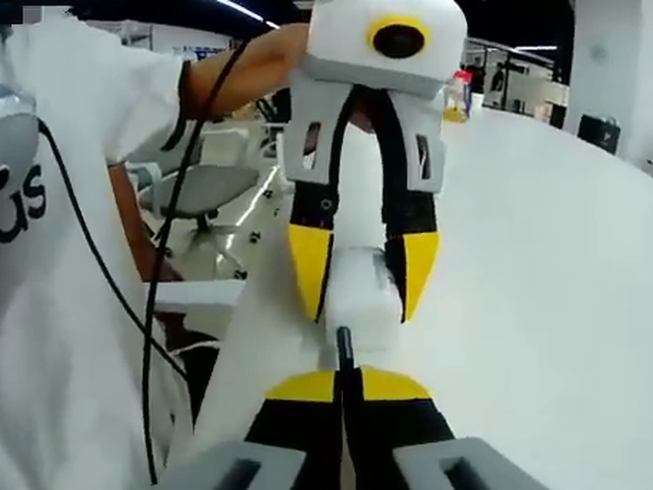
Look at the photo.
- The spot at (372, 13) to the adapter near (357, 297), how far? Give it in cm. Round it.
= 13
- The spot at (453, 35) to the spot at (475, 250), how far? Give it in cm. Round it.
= 18
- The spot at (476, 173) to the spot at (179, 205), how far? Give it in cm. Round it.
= 102
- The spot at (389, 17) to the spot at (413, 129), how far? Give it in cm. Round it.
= 7
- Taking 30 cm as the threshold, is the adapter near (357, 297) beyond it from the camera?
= No
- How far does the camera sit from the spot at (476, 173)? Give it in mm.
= 411
